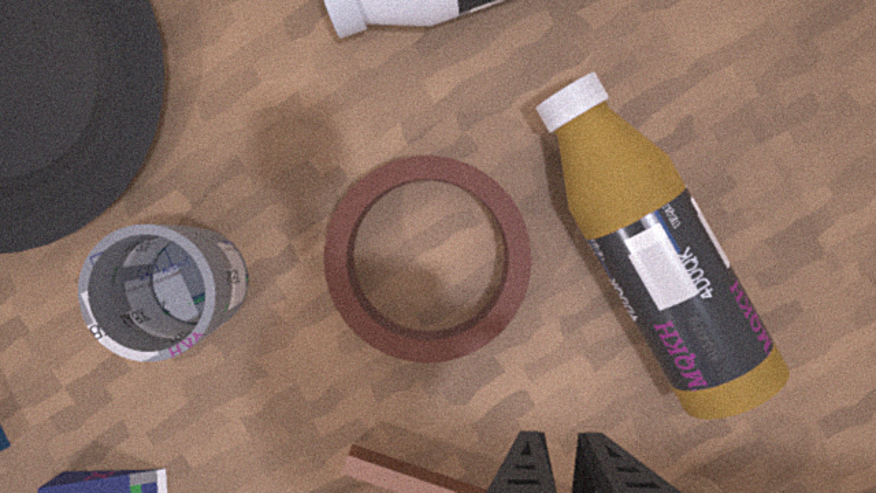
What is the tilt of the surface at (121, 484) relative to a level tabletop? 19 deg
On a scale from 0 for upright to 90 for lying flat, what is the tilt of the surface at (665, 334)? 40 deg
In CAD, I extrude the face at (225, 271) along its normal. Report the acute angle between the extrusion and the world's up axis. 87 deg
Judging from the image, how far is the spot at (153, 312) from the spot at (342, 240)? 0.102 m
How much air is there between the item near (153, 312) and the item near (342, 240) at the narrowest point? 0.042 m
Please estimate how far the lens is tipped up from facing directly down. 3 deg
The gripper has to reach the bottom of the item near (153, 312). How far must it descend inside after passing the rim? 0.051 m
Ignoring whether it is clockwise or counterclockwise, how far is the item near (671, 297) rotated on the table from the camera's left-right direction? 60 deg
